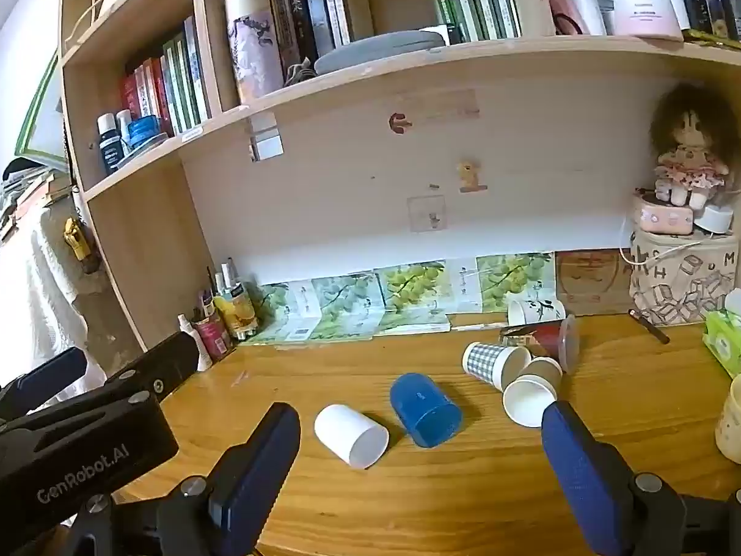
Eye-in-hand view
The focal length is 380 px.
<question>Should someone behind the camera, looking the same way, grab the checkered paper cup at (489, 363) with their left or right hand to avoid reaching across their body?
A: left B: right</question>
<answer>B: right</answer>
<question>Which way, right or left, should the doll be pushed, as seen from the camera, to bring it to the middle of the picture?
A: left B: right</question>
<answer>A: left</answer>
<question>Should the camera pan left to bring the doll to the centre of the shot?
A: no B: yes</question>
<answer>A: no</answer>
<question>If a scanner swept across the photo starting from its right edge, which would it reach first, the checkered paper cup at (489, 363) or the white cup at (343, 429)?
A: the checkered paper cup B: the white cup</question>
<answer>A: the checkered paper cup</answer>
